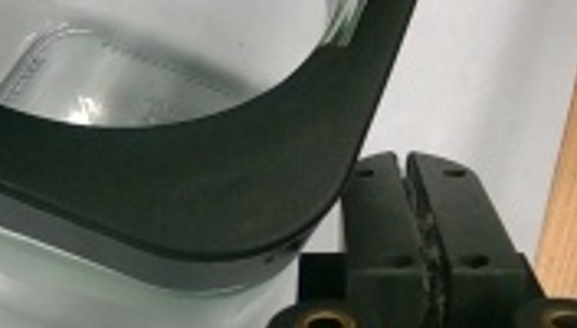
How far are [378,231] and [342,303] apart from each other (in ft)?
0.045

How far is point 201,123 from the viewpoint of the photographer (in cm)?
8.0

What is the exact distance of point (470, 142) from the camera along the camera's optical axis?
0.600 ft

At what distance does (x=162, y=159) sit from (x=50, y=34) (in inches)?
4.22

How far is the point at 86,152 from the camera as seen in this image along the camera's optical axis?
7.5 centimetres

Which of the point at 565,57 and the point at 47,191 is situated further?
the point at 565,57

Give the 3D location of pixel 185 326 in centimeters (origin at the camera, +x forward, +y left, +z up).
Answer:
(15.0, 2.1, -3.4)

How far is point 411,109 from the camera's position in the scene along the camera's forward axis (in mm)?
184

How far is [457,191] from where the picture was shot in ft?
0.266

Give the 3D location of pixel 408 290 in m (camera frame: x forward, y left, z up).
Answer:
(0.063, -0.011, -0.011)

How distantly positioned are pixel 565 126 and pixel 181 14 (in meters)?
0.106

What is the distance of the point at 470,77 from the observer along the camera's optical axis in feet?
0.631

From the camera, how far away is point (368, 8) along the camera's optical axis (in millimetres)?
90

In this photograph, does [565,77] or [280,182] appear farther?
[565,77]

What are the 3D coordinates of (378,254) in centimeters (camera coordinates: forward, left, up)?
(6.6, -0.9, -0.9)

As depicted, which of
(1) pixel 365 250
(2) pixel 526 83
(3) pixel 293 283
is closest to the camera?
(1) pixel 365 250

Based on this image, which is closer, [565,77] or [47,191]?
[47,191]

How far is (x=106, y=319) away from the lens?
147mm

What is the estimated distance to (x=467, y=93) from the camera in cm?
19.0

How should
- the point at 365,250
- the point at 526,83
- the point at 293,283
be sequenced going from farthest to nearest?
the point at 526,83 → the point at 293,283 → the point at 365,250

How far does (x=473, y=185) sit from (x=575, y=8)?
153 millimetres

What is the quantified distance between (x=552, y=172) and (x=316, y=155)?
123 millimetres
